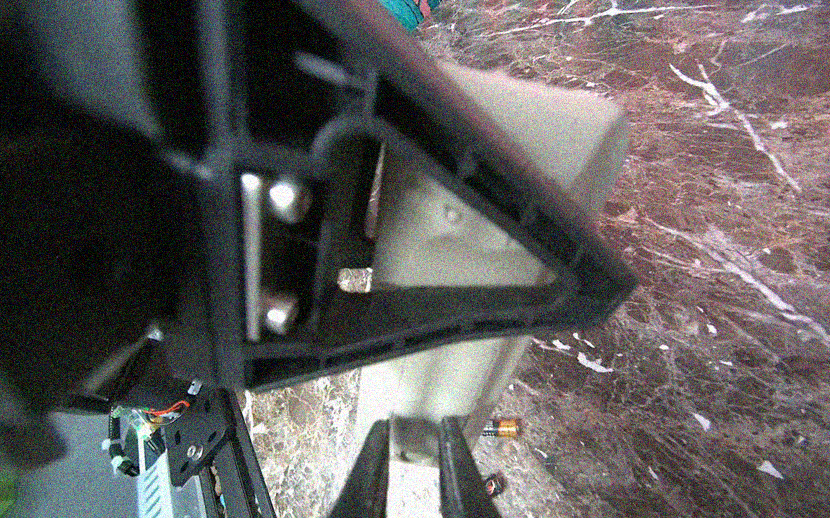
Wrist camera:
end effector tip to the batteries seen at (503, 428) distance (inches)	5.2
